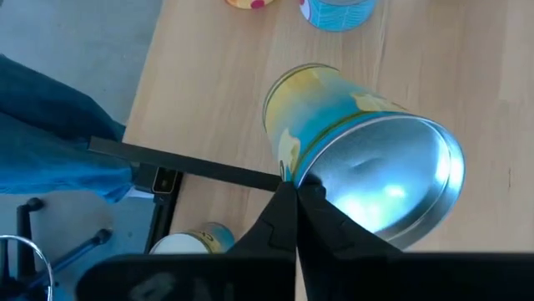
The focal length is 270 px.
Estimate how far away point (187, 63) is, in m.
0.232
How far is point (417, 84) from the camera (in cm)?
34.9
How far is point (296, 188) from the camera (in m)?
0.096
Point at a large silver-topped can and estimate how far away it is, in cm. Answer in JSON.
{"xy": [380, 155], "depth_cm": 10.8}
